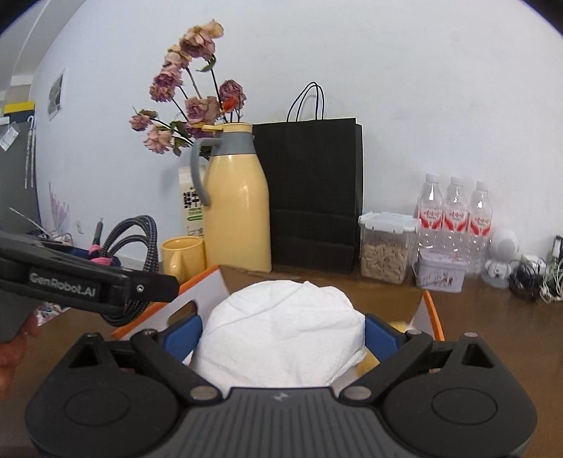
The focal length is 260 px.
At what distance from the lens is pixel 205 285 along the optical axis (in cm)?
39.0

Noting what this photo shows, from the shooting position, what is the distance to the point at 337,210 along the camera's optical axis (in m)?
0.532

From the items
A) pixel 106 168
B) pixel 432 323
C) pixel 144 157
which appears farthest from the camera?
pixel 106 168

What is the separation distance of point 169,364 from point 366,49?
71.6 cm

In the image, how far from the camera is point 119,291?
0.323 feet

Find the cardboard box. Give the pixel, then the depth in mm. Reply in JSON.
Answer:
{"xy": [207, 292], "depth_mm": 391}

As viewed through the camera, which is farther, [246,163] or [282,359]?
[246,163]

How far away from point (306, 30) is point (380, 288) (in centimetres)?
67.3

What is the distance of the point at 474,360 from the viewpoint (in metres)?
0.068

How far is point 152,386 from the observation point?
0.054m

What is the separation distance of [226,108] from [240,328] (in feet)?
1.481

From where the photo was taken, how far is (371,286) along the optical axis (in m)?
0.350

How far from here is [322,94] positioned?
1.833 feet

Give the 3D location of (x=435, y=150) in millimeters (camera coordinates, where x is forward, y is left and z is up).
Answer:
(498, -355, 241)

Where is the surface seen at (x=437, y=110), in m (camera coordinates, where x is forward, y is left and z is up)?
(0.461, -0.362, 0.335)

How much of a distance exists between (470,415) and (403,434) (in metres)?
0.018

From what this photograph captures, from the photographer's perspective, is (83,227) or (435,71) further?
(83,227)

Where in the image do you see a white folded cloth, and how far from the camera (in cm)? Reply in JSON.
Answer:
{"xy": [281, 327], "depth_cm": 11.8}

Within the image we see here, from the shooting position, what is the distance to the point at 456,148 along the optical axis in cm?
47.3
